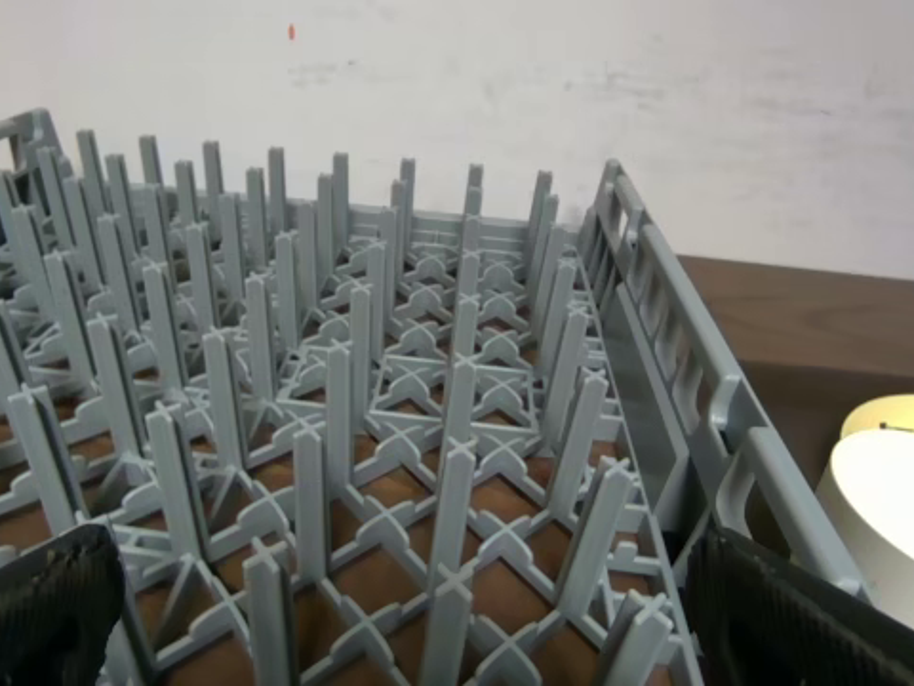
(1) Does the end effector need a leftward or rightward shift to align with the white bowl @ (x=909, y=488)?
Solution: right
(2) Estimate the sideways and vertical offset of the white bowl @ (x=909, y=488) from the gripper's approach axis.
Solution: 0.279 meters right, then 0.145 meters down
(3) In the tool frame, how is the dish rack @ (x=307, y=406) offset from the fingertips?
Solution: 0.051 meters left, then 0.111 meters down, then 0.224 meters forward
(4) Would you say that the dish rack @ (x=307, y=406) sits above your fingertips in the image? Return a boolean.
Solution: true
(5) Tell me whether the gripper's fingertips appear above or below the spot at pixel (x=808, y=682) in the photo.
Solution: above
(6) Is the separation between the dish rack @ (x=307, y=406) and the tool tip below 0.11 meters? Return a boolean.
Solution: false
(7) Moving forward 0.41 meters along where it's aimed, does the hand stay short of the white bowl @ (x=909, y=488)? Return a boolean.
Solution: false
